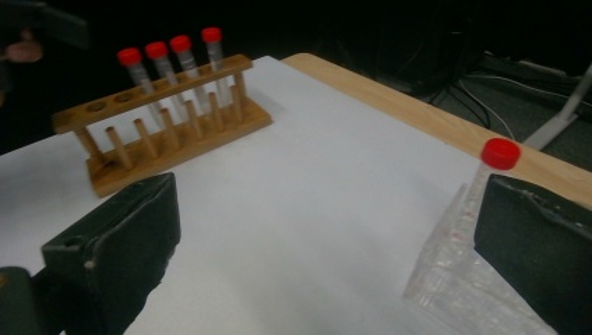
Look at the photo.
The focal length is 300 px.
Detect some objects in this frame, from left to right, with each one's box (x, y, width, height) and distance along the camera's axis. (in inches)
- wooden test tube rack: [53, 54, 219, 143]; 14.8 in
- test tube with red cap: [117, 47, 46, 80]; 13.1 in
- test tube with red cap: [145, 40, 43, 80]; 13.6 in
- test tube with red cap: [169, 35, 40, 78]; 13.9 in
- test tube with red cap: [201, 27, 29, 79]; 14.6 in
- clear plastic container: [404, 138, 153, 197]; 8.5 in
- test tube with red cap: [454, 137, 67, 107]; 7.4 in

